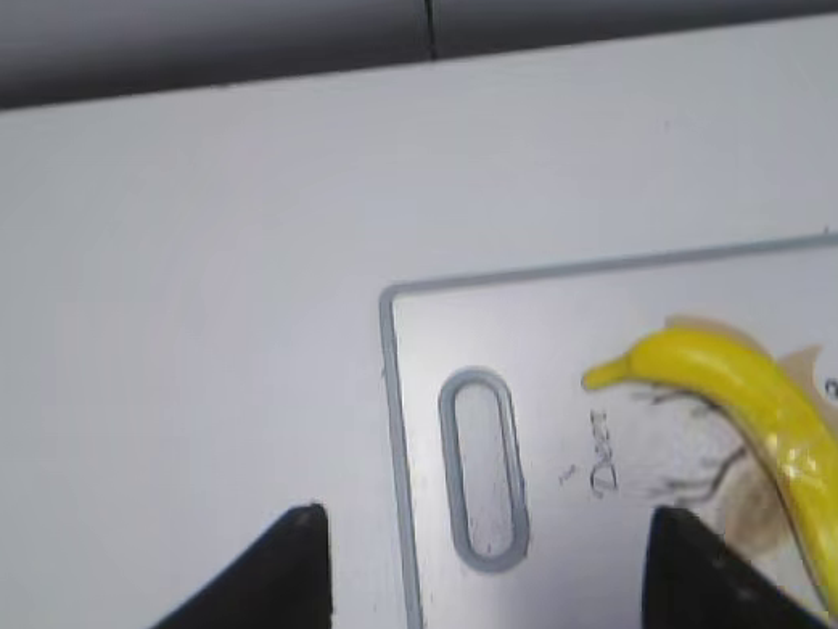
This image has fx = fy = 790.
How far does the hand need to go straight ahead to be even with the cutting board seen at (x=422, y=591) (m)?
That'd be 0.248 m.
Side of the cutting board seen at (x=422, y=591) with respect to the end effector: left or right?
The answer is left.
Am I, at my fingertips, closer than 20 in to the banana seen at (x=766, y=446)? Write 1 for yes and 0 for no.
1
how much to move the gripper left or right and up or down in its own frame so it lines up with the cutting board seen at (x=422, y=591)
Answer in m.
Shift 0.030 m to the left and 0.190 m down.
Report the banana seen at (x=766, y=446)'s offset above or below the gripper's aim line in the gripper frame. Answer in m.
The up/down move of the end effector in its own frame that lines it up with the banana seen at (x=766, y=446) is 0.107 m down.
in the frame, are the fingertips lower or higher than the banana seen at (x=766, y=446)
In the frame, the fingertips appear lower than the banana seen at (x=766, y=446).
